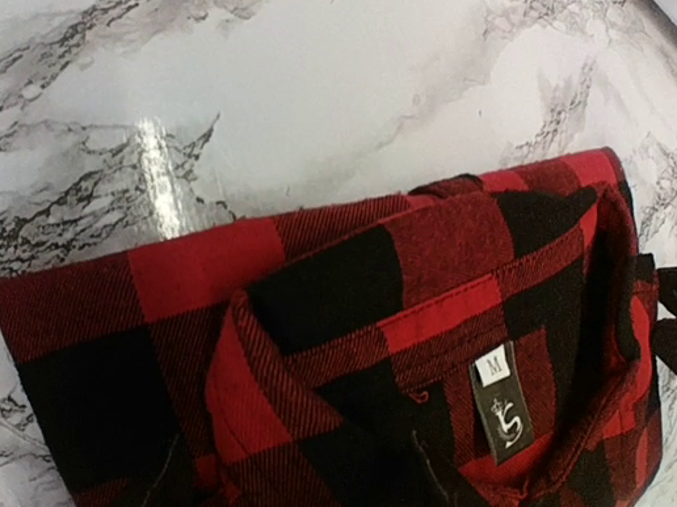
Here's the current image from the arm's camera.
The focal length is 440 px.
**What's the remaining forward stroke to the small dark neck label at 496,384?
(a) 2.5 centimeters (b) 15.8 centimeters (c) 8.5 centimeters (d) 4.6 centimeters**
(a) 2.5 centimeters

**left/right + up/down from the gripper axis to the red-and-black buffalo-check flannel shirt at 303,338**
right 0.2 centimeters and up 1.9 centimeters

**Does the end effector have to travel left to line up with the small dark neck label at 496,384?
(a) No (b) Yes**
(a) No

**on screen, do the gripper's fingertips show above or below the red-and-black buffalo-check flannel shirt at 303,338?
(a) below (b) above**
(a) below

